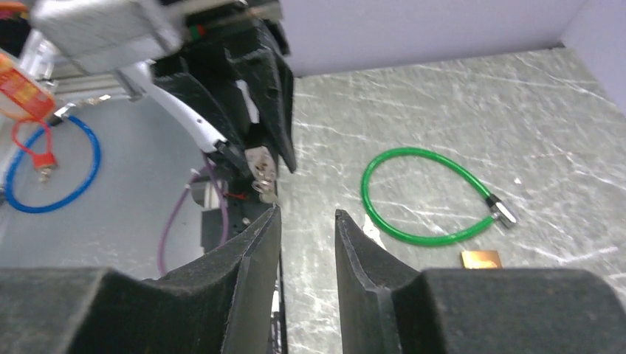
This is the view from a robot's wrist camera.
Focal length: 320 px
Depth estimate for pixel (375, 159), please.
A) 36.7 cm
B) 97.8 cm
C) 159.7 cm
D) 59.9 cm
D)
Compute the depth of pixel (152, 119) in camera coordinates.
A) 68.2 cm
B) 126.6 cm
A)
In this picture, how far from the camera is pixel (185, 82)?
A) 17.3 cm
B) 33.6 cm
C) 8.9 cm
A)
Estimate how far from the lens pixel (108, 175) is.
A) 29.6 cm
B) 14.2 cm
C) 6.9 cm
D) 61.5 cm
D)
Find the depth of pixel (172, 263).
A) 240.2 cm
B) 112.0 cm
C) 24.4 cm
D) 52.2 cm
D)
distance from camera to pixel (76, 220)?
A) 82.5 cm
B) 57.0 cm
B)
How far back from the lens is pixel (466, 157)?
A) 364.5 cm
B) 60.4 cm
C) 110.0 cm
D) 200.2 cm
B)
